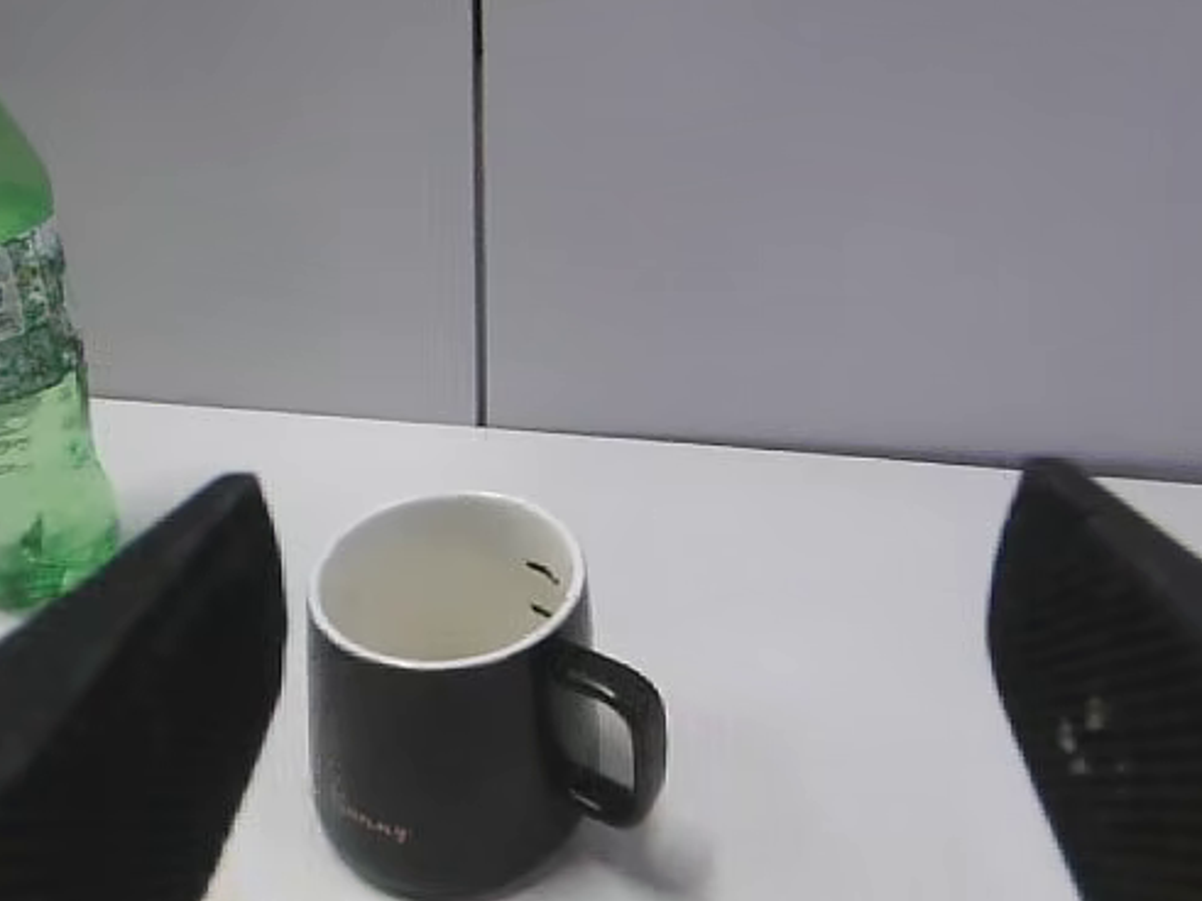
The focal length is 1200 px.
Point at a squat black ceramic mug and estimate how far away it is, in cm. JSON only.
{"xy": [461, 689], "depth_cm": 31.5}
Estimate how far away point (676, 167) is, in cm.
49.9
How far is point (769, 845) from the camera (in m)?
0.37
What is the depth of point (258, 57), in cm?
48.8
